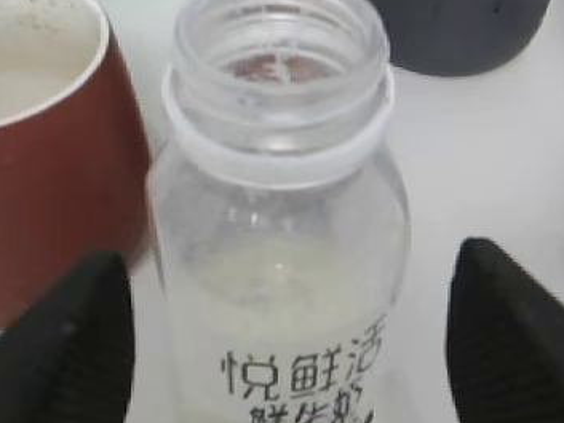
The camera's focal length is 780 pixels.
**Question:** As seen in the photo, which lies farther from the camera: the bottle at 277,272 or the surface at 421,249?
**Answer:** the surface at 421,249

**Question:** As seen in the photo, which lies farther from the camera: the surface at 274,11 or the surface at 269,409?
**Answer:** the surface at 269,409

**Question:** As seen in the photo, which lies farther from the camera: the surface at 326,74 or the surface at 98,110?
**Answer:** the surface at 98,110

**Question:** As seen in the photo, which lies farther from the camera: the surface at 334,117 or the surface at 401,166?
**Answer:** the surface at 401,166

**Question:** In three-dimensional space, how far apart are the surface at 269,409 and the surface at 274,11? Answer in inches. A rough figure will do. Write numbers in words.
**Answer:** three inches

